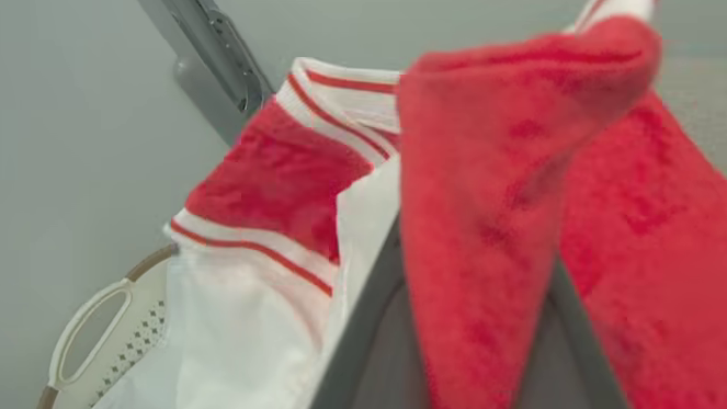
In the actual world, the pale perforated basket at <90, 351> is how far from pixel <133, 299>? Approximately 64mm.
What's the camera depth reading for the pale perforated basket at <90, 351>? Depth: 632mm.
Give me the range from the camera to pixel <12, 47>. That's 533mm.
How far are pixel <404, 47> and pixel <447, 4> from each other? It's about 102mm.
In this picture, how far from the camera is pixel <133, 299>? Its depth is about 659mm.
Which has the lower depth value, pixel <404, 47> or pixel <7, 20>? Going with pixel <7, 20>.
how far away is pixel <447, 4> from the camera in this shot 617mm.
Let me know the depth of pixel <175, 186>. The depth is 727mm.
